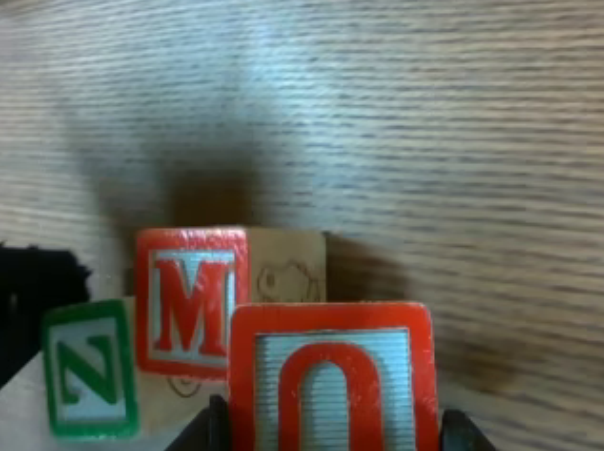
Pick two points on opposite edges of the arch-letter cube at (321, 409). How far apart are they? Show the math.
True size ≈ 2.8 cm
Endpoints: (231, 409), (435, 409)
Size in pixels = 435 − 231 = 204 px
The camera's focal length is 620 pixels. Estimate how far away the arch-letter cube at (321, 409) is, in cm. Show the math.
Distance from the camera = focal length × true size / size in pixels = 620 × 2.8 / 204 = 8.5 cm
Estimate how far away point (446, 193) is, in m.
0.132
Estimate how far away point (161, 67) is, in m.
0.173
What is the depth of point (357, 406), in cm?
8.4
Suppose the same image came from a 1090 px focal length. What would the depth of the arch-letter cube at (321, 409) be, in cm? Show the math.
Distance from the camera = focal length × true size / size in pixels = 1090 × 2.8 / 204 = 15.0 cm
